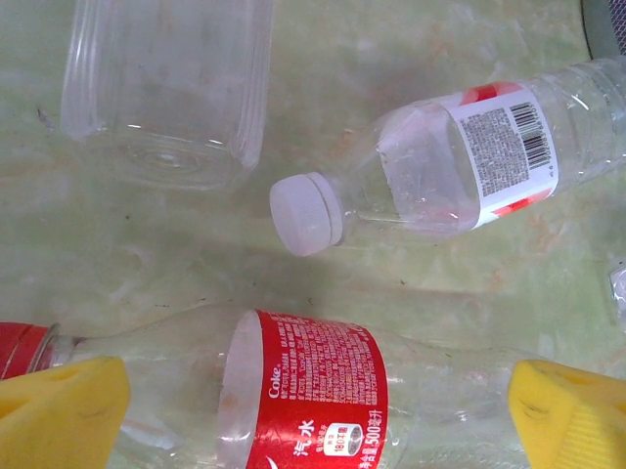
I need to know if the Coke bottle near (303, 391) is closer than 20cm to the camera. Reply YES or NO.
YES
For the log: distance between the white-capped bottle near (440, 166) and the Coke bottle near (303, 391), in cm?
roughly 9.8cm
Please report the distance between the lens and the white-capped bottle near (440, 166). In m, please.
roughly 0.151m
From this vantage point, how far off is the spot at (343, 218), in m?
roughly 0.149m
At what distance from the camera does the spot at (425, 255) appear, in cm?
roughly 21.2cm
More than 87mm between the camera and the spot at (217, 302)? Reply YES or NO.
YES
